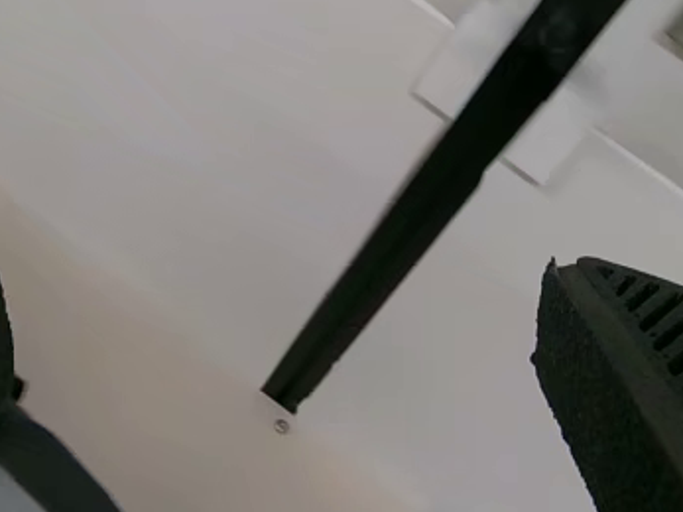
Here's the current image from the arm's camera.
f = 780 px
Operator: Looking at this photo, what's the depth of the point at x=329, y=260?
Robot: ~24.0 inches
Operator: Tell me if the point at x=615, y=44 is beyond 9 inches from the camera.
Robot: Yes
Operator: Work out how far the point at x=620, y=152 is from the camera's viewpoint.
Robot: ~18.0 inches
Operator: Find the distance between the point at x=445, y=282 and the camera.
Robot: ~22.4 inches
Operator: What is the distance between the camera and the point at x=144, y=160?
Robot: ~25.1 inches
Operator: Give the 3D distance separating the point at x=620, y=152 and the point at x=615, y=44.
Robot: ~5.9 inches
Operator: What's the z-distance of the point at x=294, y=406 from the camera?
Robot: ~28.4 inches
Operator: Are the camera and the point at x=132, y=304 separated by more than 60 inches?
Robot: No
